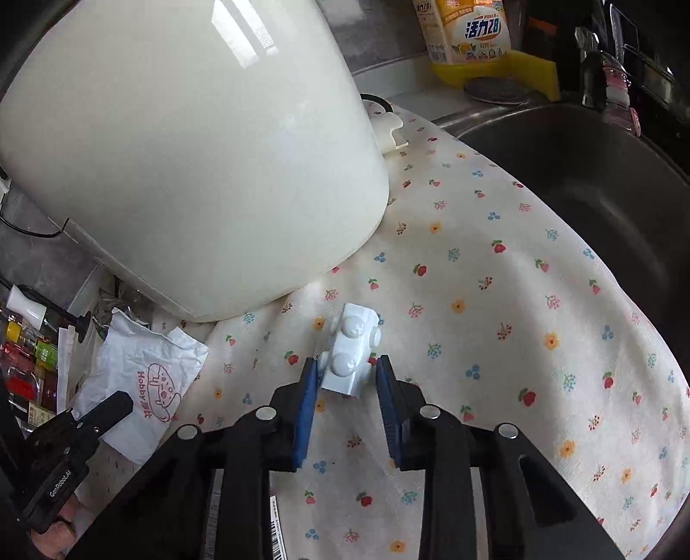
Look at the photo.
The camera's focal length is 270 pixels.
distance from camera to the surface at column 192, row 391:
160 mm
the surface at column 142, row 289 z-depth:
128 mm
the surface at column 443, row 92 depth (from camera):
247 mm
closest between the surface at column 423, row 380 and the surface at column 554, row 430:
the surface at column 554, row 430
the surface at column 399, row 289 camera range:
144 mm
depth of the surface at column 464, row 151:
164 mm
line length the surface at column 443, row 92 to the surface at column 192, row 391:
414 mm
